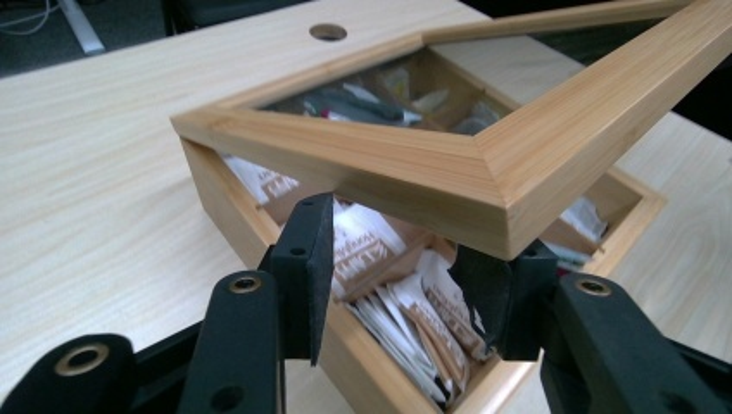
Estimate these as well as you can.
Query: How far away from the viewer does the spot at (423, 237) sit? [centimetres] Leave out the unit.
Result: 21.3
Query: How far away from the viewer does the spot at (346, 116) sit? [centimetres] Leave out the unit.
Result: 26.2
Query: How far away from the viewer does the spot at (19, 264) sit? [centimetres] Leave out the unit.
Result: 24.7
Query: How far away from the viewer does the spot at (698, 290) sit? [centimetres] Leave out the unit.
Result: 29.5
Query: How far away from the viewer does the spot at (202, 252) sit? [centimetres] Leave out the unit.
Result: 26.8
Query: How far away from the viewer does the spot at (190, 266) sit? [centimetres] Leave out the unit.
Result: 26.0
